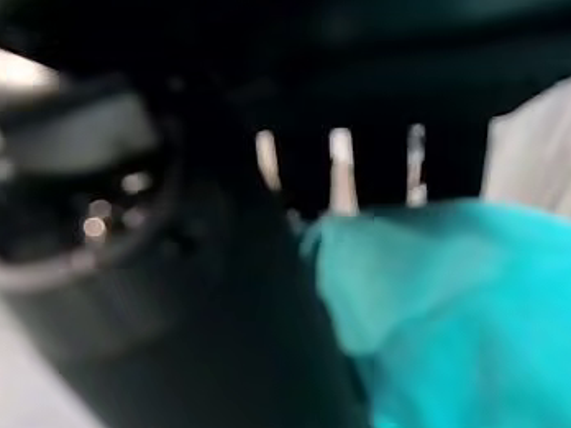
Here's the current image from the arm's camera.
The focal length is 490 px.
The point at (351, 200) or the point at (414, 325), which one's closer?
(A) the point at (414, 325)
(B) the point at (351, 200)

(A) the point at (414, 325)

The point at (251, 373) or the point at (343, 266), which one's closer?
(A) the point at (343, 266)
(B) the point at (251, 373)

(B) the point at (251, 373)

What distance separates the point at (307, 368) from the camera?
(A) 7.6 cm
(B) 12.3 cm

(A) 7.6 cm

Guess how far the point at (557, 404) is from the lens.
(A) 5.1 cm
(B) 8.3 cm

(B) 8.3 cm

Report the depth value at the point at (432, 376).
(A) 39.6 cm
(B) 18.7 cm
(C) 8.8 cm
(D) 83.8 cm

(C) 8.8 cm

